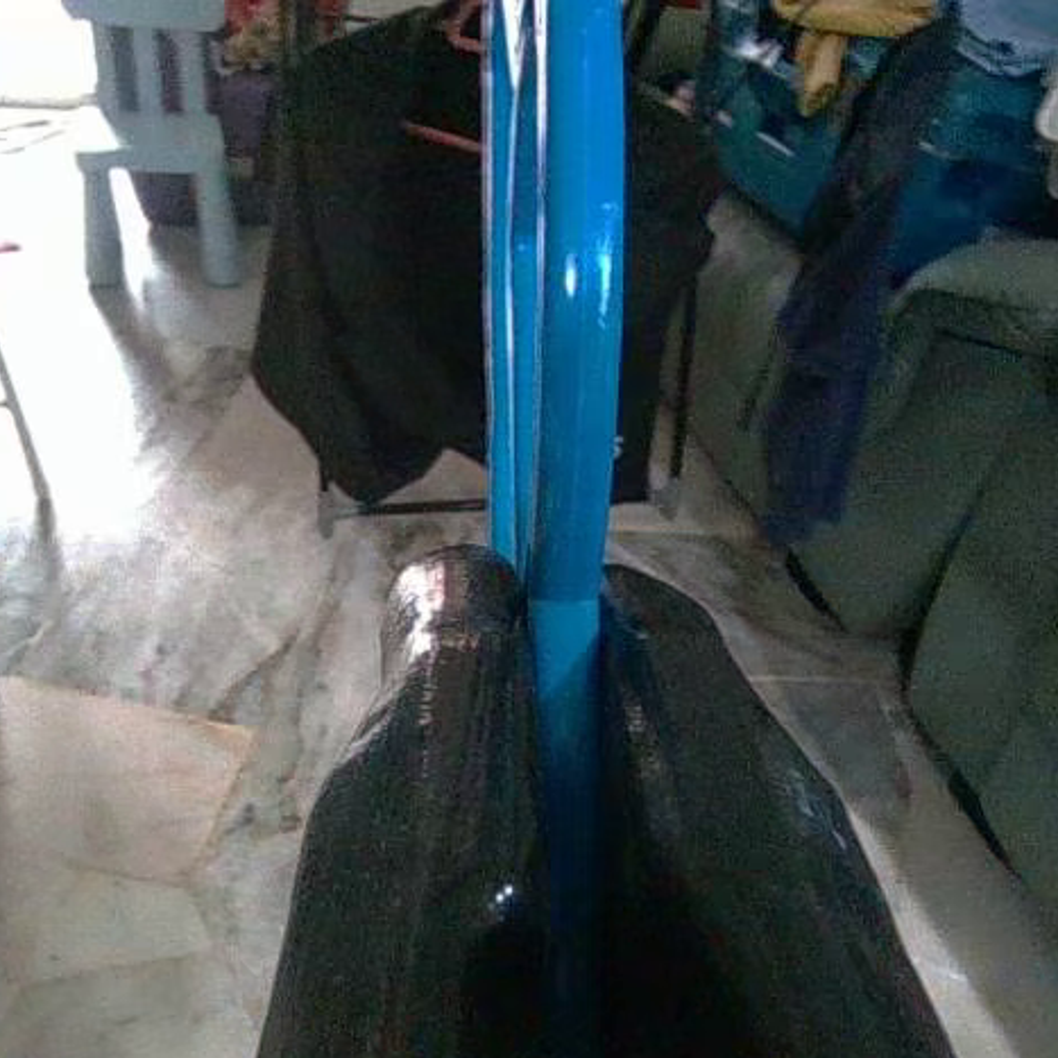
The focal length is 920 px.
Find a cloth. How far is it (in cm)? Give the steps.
Pixel: (828, 318)
Endpoints: (803, 263), (886, 283)
Size in the image = √((886 - 803)² + (283 - 263)²) = 85 px
Real size ≈ 7.5 cm
Distance from the camera = focal length · real size / size in the image = 920 · 7.5 / 85 = 81.2 cm
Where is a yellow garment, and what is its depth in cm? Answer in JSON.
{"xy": [823, 46], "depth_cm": 109.9}
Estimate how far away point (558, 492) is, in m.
0.08
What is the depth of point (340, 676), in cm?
106.4
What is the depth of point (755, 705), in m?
0.07
